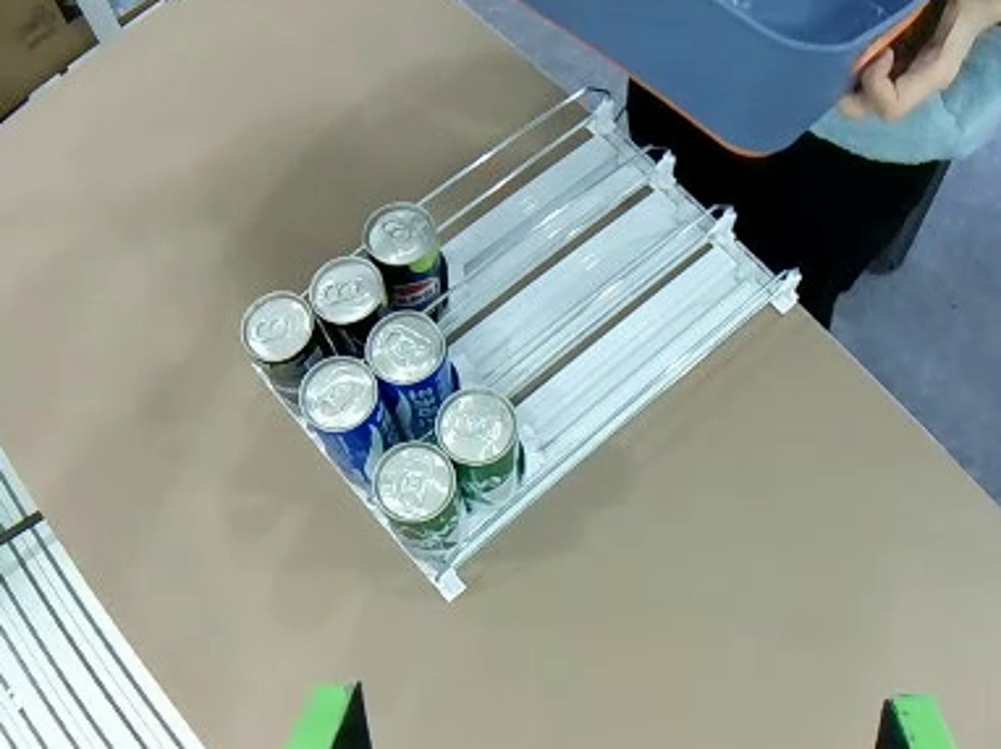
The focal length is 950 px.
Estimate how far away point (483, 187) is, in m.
0.79
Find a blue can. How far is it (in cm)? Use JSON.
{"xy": [407, 360], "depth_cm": 59.4}
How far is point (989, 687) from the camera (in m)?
0.70
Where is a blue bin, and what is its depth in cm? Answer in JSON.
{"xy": [750, 45], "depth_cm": 47.4}
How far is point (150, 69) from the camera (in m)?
0.82
